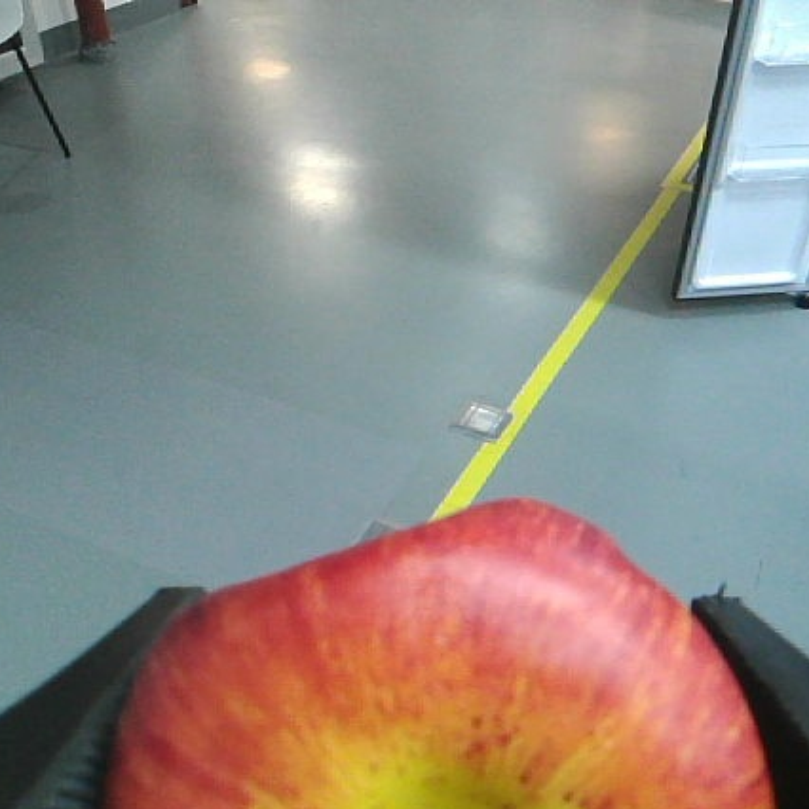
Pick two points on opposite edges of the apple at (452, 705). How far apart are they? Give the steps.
Physical span ≈ 5.9 cm
Endpoints: (128, 705), (747, 705)
Span in the image = 747 − 128 = 619 px
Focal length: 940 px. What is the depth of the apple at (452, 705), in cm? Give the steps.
Depth = focal length × physical span / span in the image = 940 × 5.9 / 619 = 9.0 cm
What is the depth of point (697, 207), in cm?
225.0
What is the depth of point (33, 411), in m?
2.064
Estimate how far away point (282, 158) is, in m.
3.150
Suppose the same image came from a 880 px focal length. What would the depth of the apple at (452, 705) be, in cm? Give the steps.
Depth = focal length × physical span / span in the image = 880 × 5.9 / 619 = 8.4 cm
